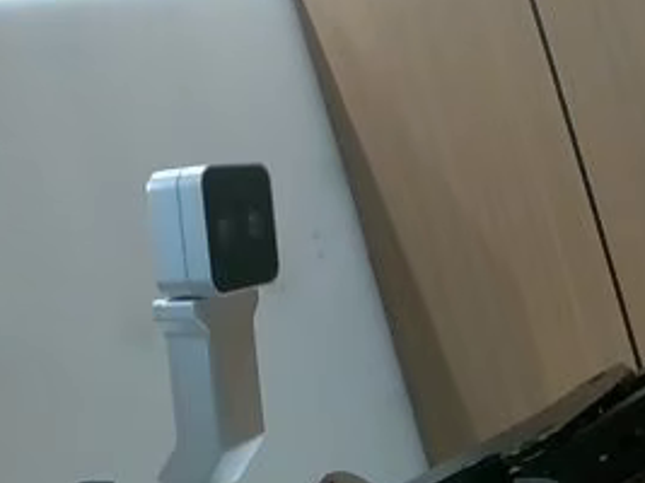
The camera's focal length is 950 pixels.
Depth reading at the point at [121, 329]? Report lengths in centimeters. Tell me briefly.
That's 88.4 centimetres.
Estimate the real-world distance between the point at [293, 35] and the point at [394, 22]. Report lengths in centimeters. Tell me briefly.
About 17.3 centimetres, straight-line.
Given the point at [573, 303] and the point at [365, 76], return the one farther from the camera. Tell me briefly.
It would be the point at [365, 76].
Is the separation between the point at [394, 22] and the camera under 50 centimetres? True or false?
false
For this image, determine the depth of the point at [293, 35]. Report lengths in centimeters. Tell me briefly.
Depth: 100.1 centimetres.
